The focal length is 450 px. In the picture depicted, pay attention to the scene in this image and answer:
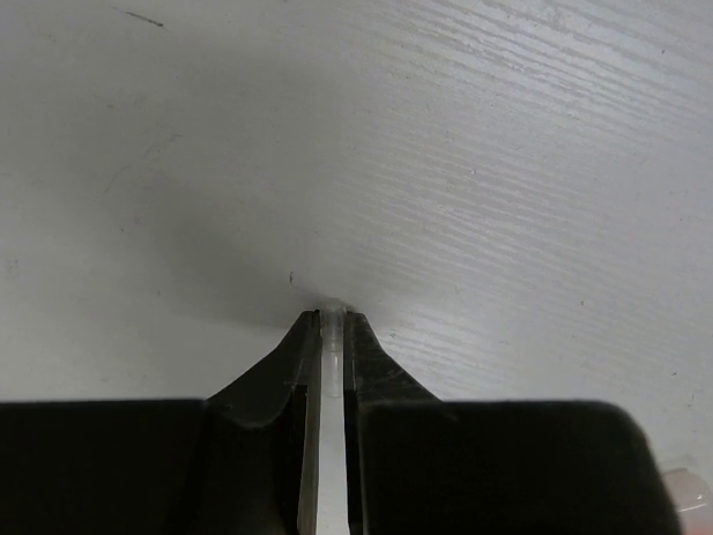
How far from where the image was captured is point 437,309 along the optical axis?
0.143 meters

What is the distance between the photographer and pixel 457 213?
5.17 inches

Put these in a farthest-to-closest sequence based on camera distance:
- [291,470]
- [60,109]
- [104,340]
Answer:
1. [104,340]
2. [60,109]
3. [291,470]

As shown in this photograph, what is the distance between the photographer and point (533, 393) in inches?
6.11

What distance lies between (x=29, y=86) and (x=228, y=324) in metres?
0.084

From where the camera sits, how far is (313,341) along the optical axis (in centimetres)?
11.5

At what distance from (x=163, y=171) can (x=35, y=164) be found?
0.117 feet

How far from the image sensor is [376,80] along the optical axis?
11.8 centimetres

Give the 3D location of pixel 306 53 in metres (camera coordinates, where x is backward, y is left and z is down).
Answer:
(-0.115, 0.013, -0.055)

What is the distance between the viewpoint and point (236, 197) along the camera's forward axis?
129 millimetres

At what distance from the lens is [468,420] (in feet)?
0.108

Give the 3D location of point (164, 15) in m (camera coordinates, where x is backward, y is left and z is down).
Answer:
(-0.112, 0.048, -0.063)

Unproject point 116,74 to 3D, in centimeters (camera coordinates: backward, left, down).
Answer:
(-11.6, 6.2, -5.0)

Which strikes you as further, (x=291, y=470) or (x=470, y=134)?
(x=470, y=134)

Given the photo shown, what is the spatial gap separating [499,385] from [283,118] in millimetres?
110

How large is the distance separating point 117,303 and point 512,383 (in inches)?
5.19

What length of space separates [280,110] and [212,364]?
0.084 metres

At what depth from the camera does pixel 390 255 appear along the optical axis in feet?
0.446

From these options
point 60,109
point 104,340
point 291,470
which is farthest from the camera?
point 104,340

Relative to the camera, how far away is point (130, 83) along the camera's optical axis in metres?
0.117

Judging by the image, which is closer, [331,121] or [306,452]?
[306,452]

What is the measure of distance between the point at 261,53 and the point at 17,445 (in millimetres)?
107

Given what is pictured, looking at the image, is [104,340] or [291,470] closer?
[291,470]
